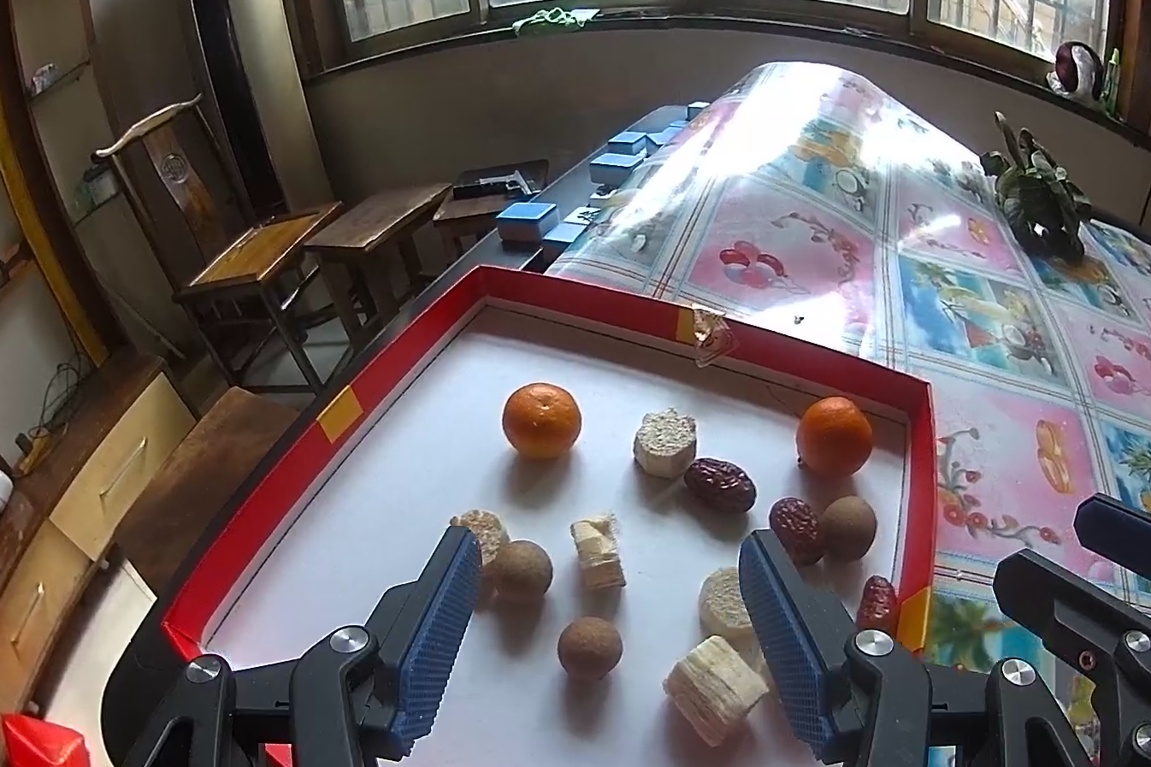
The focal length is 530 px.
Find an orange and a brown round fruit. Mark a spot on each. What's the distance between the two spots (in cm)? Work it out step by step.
Orange: at (540, 416), depth ≈ 21.3 cm
Brown round fruit: at (588, 645), depth ≈ 15.4 cm
Gap across the image ≈ 7.4 cm
Depth gap = 21.3 - 15.4 = 5.9 cm
Total distance = sqrt(gap across the image^2 + depth gap^2) = sqrt(7.4^2 + 5.9^2) = 9.5 cm
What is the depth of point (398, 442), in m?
0.244
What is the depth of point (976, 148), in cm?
96.3
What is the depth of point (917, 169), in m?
0.433
